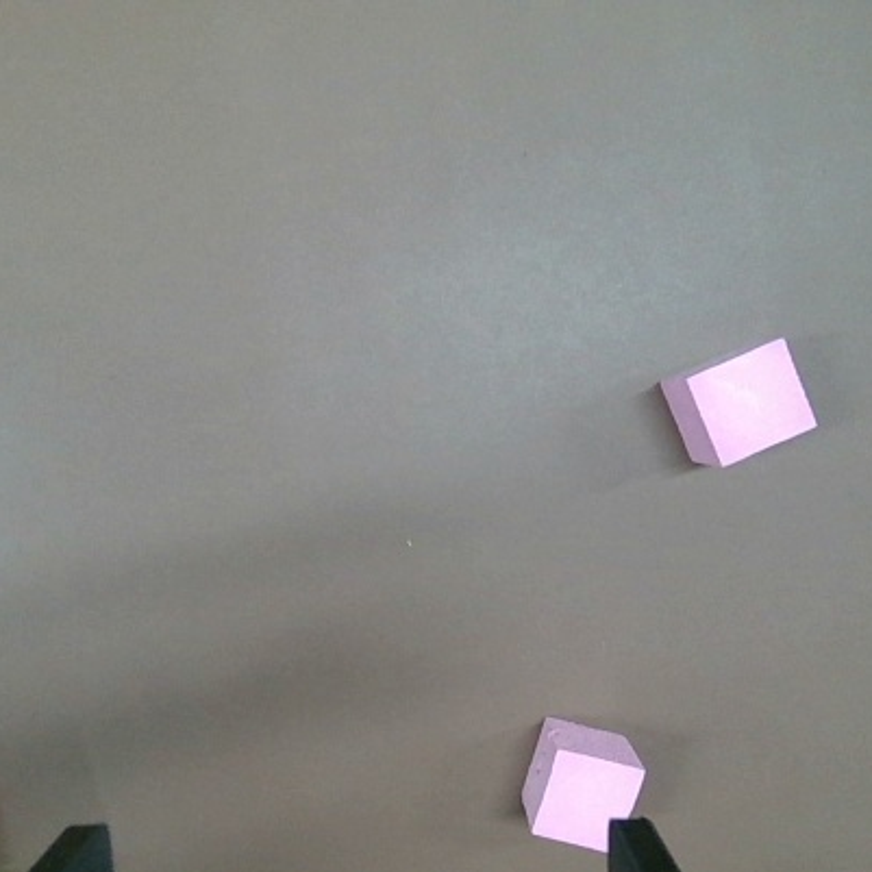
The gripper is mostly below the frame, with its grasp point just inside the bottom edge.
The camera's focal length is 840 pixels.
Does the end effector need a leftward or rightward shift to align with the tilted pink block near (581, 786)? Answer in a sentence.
The lateral correction needed for the tilted pink block near (581, 786) is to the right.
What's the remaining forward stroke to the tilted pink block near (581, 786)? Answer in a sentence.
The forward offset of the tilted pink block near (581, 786) from the gripper's fingertips along the gripper's pointing direction is 362 millimetres.
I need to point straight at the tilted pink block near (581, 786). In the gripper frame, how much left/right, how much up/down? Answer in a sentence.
The sideways and vertical offset from the gripper's axis to the tilted pink block near (581, 786) is 120 millimetres to the right and 151 millimetres down.
